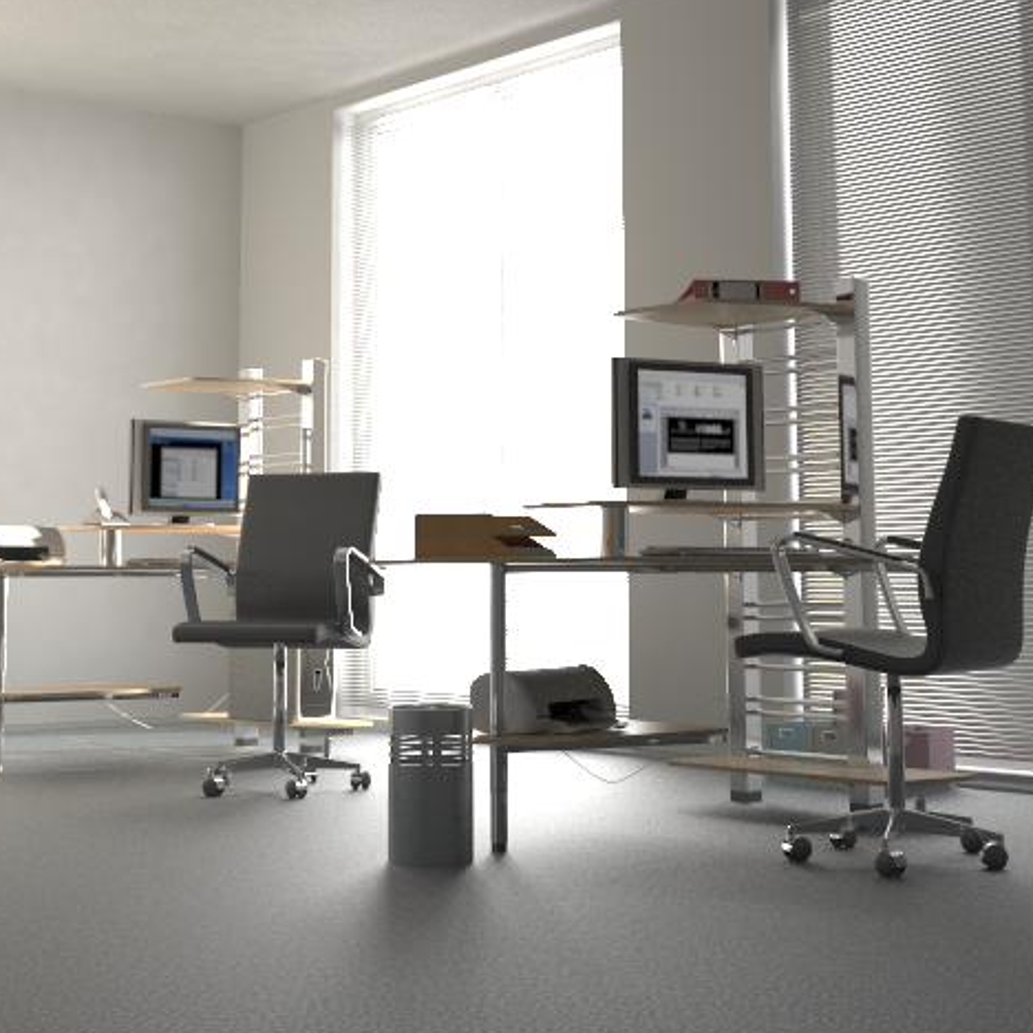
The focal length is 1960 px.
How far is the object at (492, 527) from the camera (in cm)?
519.3
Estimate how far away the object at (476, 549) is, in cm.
518.6
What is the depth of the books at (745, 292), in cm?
587.4
